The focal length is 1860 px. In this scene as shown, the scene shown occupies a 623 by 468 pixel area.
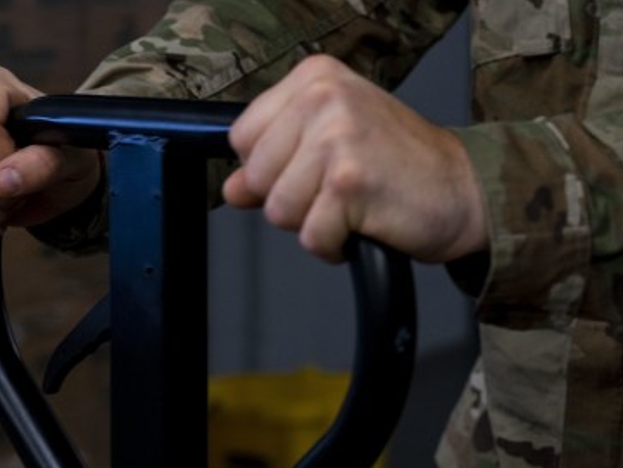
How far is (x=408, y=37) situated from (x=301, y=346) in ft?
11.0

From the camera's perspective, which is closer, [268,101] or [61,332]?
[268,101]

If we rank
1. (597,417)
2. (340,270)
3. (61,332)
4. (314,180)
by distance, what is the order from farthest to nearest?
(340,270), (61,332), (597,417), (314,180)

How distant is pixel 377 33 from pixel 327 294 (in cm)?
342

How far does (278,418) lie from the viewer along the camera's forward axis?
3.44m

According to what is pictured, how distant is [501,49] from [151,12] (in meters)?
1.96

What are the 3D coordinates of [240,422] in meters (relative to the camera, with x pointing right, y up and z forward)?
(-0.13, -0.35, 3.49)

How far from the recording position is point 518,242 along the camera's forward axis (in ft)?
3.18

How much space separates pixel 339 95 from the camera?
0.94 meters

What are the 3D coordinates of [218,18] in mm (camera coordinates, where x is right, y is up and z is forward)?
(-74, 171, 1477)

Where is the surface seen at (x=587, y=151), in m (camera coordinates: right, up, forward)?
(0.15, 0.04, 1.00)

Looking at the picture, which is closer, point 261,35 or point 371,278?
point 371,278

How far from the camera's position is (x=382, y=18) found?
1.58 metres

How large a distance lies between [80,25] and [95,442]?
2.55 ft

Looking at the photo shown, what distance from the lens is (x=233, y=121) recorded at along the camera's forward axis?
1.02 metres

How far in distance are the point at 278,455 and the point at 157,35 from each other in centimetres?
209

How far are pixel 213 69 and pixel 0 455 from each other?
1.91 metres

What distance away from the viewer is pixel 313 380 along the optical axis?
12.4 ft

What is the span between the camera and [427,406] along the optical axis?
505 cm

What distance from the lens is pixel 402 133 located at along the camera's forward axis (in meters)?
0.94

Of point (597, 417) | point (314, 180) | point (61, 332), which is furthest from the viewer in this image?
point (61, 332)

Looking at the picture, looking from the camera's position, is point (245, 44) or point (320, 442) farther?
point (245, 44)

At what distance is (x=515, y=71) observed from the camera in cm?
153
